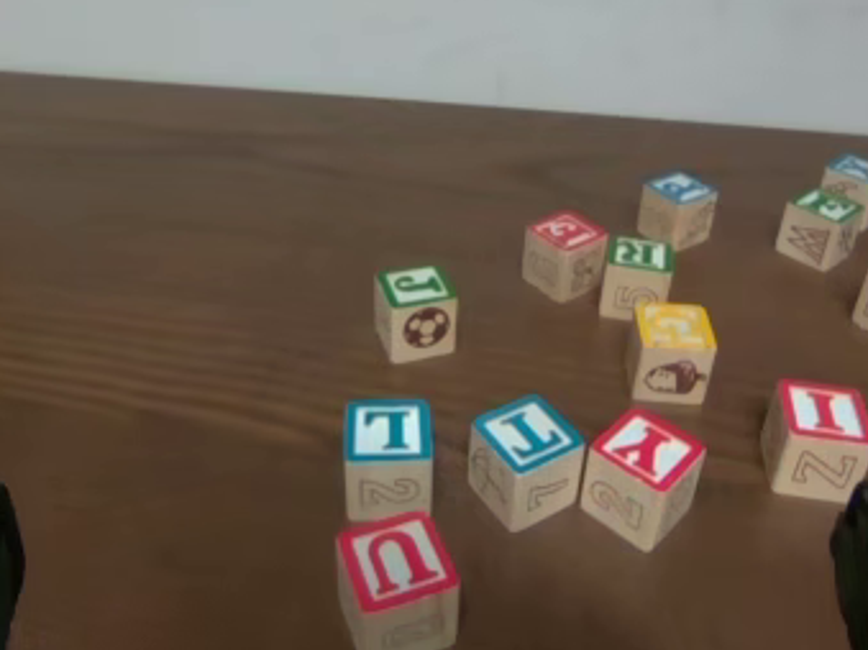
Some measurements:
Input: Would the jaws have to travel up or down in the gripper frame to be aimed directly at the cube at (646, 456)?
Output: You'd move down.
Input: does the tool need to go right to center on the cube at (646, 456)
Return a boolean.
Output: True
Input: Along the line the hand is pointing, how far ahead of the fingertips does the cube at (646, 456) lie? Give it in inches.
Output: 5.9 inches more.
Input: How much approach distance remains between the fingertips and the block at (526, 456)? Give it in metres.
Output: Estimated 0.152 metres.
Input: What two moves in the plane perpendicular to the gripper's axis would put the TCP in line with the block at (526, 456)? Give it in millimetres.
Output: You'd move 37 millimetres right and 120 millimetres down.
